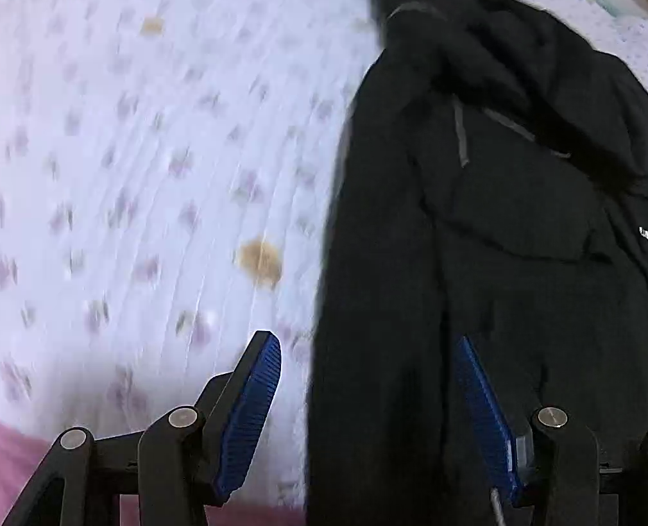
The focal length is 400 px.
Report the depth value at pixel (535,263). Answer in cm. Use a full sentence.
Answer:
Measured from the camera, pixel (535,263) is 23.8cm away.
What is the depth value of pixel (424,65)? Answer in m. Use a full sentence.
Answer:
In camera coordinates, pixel (424,65) has a depth of 0.295m.
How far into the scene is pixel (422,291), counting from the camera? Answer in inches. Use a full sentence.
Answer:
Pixel (422,291) is at a depth of 8.1in.
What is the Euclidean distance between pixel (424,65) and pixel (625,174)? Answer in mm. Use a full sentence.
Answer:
A string stretched from pixel (424,65) to pixel (625,174) would measure 233mm.
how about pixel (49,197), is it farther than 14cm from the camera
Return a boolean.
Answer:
True
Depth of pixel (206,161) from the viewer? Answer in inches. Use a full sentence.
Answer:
From where the picture was taken, pixel (206,161) is about 9.1in away.
